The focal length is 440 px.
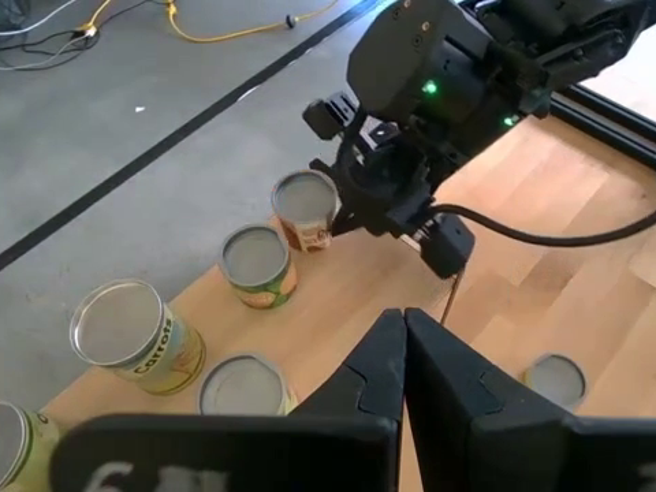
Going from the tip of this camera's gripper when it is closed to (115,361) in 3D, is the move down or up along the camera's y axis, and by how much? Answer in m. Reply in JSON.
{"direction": "down", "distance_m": 0.064}

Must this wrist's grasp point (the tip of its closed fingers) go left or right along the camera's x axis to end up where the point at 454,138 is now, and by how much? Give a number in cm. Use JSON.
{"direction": "right", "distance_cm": 7.3}

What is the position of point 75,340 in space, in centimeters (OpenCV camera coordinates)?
(-18.8, 7.1, 34.1)

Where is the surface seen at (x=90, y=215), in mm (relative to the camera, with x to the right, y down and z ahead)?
(-941, -122, 1821)

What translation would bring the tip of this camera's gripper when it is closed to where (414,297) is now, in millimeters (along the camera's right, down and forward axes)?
(69, 30, 325)

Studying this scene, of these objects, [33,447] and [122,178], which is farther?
[122,178]

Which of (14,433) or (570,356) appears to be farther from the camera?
(570,356)

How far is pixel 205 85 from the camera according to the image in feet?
7.127

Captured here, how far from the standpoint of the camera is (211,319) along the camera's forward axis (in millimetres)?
442

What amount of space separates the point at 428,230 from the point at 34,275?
1773 mm

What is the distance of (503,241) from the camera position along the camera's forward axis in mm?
622

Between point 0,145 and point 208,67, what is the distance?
0.992 metres

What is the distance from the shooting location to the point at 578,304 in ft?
1.846

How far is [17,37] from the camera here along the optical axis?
8.170ft

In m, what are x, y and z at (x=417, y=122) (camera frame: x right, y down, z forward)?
(0.059, -0.081, 0.287)

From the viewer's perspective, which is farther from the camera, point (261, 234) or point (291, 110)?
point (291, 110)

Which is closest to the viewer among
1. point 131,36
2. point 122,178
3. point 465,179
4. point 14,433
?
point 14,433

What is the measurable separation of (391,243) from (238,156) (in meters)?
1.562

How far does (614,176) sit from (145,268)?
1514mm

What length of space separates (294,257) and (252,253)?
0.064 metres

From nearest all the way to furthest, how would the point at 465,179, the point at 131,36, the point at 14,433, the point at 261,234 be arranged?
the point at 14,433
the point at 261,234
the point at 465,179
the point at 131,36

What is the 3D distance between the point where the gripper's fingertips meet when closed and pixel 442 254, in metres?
0.270

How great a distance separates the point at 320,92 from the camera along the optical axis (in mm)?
2087

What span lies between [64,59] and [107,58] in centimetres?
22.3

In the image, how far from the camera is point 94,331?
34.3 cm

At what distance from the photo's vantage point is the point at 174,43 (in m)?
2.363

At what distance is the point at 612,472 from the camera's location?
1.34 inches
